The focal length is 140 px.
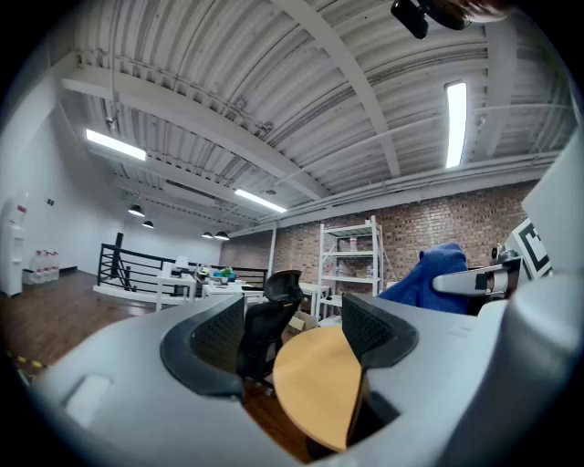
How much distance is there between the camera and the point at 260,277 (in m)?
4.191

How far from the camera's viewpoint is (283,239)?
13.950ft

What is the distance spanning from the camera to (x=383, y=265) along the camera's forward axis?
222.2 centimetres

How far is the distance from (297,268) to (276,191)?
2.056 meters

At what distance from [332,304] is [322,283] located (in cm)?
89.2

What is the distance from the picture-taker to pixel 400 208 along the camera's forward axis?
2235 mm

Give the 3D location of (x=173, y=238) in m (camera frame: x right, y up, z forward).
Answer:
(-4.392, -0.328, 4.127)

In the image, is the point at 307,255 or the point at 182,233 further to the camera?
the point at 182,233

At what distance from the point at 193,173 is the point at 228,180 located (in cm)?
85.1

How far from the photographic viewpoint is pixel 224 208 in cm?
399.5

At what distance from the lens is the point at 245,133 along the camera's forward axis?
162.6 centimetres

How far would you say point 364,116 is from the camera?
132.6cm

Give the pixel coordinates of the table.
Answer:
(316,389)

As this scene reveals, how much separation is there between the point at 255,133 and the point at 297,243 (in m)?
2.820

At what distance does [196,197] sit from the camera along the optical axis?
3.305 meters

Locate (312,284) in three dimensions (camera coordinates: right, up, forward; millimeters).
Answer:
(457, -1312, 3161)

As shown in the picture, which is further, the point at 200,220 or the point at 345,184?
the point at 200,220
